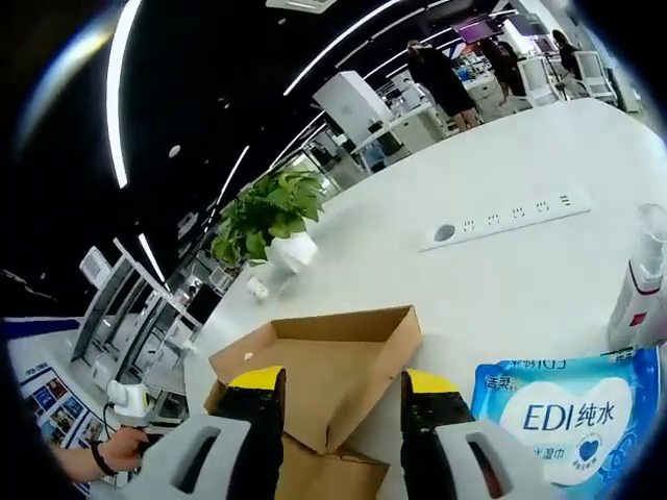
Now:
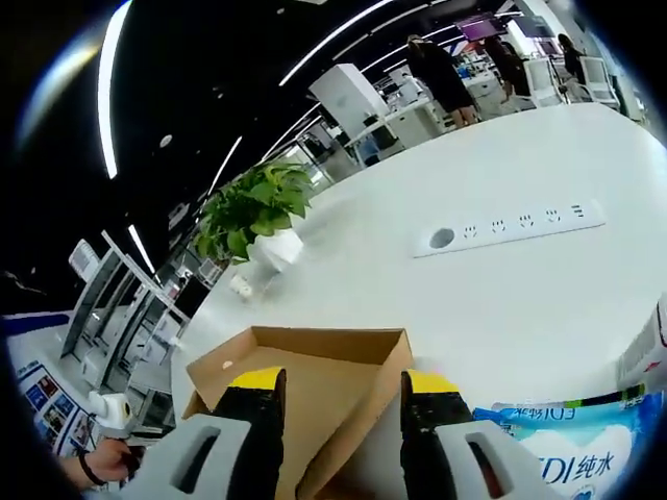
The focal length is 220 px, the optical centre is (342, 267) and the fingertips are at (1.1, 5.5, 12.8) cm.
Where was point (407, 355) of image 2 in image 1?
[416, 331]
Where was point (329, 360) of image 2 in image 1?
[341, 343]
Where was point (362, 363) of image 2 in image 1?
[370, 341]
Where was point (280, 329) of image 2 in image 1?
[300, 320]
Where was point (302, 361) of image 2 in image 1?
[316, 348]
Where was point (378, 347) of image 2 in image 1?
[387, 324]
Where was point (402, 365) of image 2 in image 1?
[410, 341]
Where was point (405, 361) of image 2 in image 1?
[414, 337]
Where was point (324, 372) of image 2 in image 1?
[335, 355]
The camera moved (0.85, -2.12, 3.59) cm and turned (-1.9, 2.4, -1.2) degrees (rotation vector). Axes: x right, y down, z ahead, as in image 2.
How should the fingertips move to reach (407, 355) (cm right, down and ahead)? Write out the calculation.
Same point in image 1: (416, 331)
Lens distortion: too large to triangulate
Estimated depth ≈ 17.3 cm
Right of the camera ≈ 5.6 cm
Down from the camera ≈ 7.6 cm
Offset = (right, down, depth) − fingertips = (5.6, 7.6, 17.3) − (1.1, 5.5, 12.8) = (4.5, 2.1, 4.5) cm
Is that point where the fingertips would close? no
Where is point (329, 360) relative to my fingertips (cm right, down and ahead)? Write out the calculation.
Same point in image 1: (341, 343)
Lens distortion: too large to triangulate
Estimated depth ≈ 24.8 cm
Right of the camera ≈ -1.5 cm
Down from the camera ≈ 11.2 cm
Offset = (right, down, depth) − fingertips = (-1.5, 11.2, 24.8) − (1.1, 5.5, 12.8) = (-2.6, 5.7, 12.0) cm
Is that point where the fingertips would close? no
